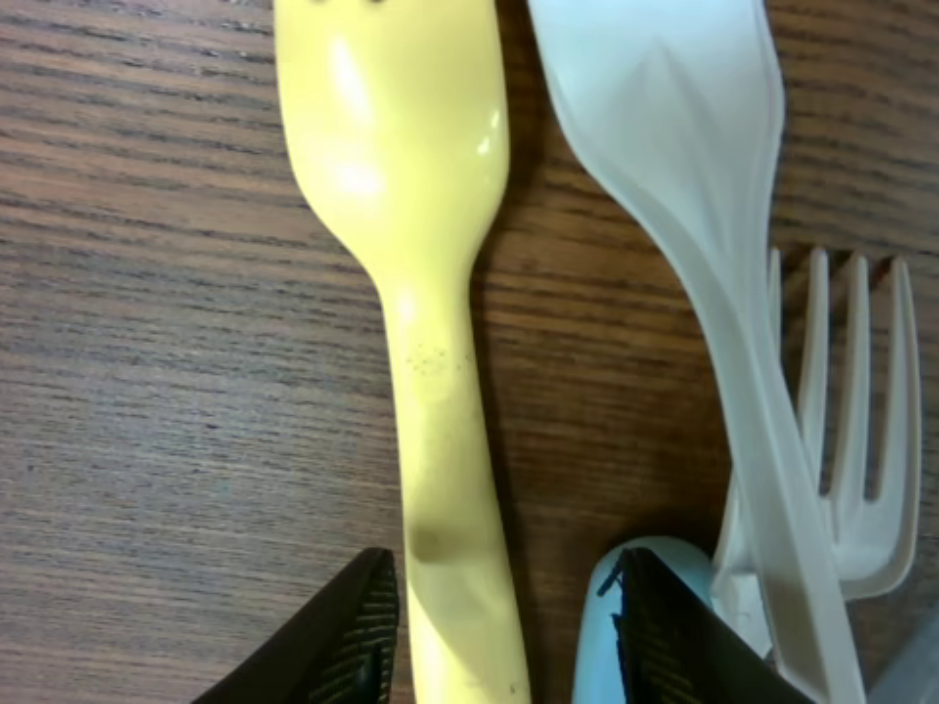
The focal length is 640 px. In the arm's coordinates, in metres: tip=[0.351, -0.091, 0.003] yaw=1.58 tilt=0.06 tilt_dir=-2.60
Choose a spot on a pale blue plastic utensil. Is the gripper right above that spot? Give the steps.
Pale blue plastic utensil: at (603, 658)
Spot straight below the gripper: (508, 549)
Gap right in the image ≈ 0.017 m
Gap up in the image ≈ -0.024 m
Image right, in the arm's axes = (cos(yaw), sin(yaw)) = (cos(1.58), sin(1.58)) = (-0.009, 1.000)
Image up, in the arm's axes = (-sin(yaw), cos(yaw)) = (-1.000, -0.009)
Move = gap right * image right + gap up * image up = 0.017 * (-0.009, 1.000) + (-0.024) * (-1.000, -0.009) = (0.024, 0.017) m
New position = tip + move = (0.351, -0.091) + (0.024, 0.017) = (0.375, -0.074) m
Length of the move = sqrt(0.024^2 + 0.017^2) = 0.029 m
Lined up (within 0.02 m)? 0.029 >= 0.02, so no
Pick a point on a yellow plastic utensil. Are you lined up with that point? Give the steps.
Yellow plastic utensil: at (441, 335)
Spot straight below the gripper: (508, 549)
Gap right in the image ≈ -0.010 m
Gap up in the image ≈ 0.036 m
Image right, in the arm's axes = (cos(yaw), sin(yaw)) = (cos(1.58), sin(1.58)) = (-0.009, 1.000)
Image up, in the arm's axes = (-sin(yaw), cos(yaw)) = (-1.000, -0.009)
Move = gap right * image right + gap up * image up = -0.010 * (-0.009, 1.000) + 0.036 * (-1.000, -0.009) = (-0.036, -0.010) m
New position = tip + move = (0.351, -0.091) + (-0.036, -0.010) = (0.315, -0.101) m
Length of the move = sqrt((-0.036)^2 + (-0.010)^2) = 0.037 m
Lined up (within 0.02 m)? 0.037 >= 0.02, so no
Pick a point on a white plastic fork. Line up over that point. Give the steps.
White plastic fork: at (709, 233)
Spot straight below the gripper: (508, 549)
Gap right in the image ≈ 0.025 m
Gap up in the image ≈ 0.051 m
Image right, in the arm's axes = (cos(yaw), sin(yaw)) = (cos(1.58), sin(1.58)) = (-0.009, 1.000)
Image up, in the arm's axes = (-sin(yaw), cos(yaw)) = (-1.000, -0.009)
Move = gap right * image right + gap up * image up = 0.025 * (-0.009, 1.000) + 0.051 * (-1.000, -0.009) = (-0.051, 0.025) m
New position = tip + move = (0.351, -0.091) + (-0.051, 0.025) = (0.300, -0.066) m
Length of the move = sqrt((-0.051)^2 + 0.025^2) = 0.057 m
Lined up before the move (within 0.02 m)? 0.057 >= 0.02, so no
